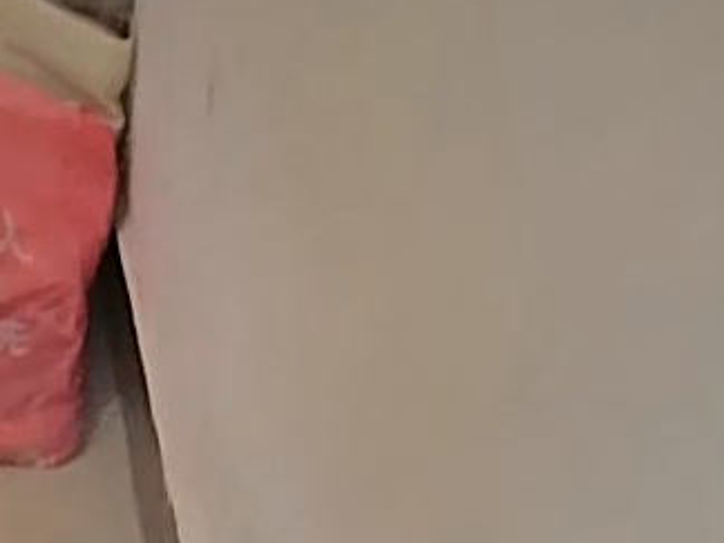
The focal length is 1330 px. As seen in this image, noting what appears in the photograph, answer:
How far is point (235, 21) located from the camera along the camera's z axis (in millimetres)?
1132

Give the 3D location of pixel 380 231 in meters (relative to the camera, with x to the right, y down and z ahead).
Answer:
(0.014, -0.031, 1.026)

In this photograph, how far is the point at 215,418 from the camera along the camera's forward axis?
1138 millimetres

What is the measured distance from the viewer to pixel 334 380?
1066mm

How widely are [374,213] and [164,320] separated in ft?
0.684

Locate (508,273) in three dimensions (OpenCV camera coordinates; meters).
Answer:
(0.111, 0.002, 1.022)

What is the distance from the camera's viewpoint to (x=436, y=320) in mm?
1022

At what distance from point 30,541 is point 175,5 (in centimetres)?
46.5

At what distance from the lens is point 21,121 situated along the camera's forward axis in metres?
0.986

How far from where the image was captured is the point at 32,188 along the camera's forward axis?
101.5 centimetres

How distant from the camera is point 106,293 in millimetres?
1077

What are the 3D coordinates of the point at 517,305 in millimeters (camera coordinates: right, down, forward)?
(117, 26, 1011)

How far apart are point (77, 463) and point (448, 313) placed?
31.2 centimetres

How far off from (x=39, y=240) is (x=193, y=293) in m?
0.146

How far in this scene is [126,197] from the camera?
1.085m

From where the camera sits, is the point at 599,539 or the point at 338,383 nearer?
the point at 599,539

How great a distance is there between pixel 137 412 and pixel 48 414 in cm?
7.0

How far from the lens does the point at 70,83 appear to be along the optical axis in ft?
3.519

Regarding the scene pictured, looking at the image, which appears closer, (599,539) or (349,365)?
(599,539)

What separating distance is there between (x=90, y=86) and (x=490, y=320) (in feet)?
1.216
